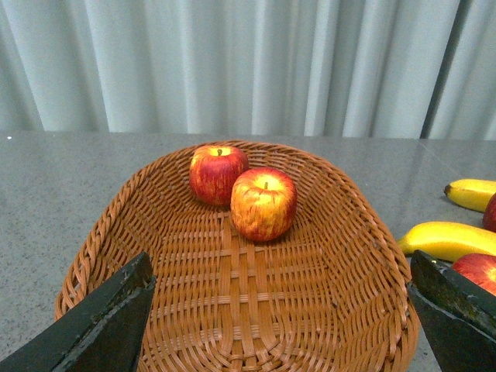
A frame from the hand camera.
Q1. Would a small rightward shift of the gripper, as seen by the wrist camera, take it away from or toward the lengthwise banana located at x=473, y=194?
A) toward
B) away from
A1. A

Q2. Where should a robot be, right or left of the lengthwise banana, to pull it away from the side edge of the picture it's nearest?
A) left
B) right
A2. A

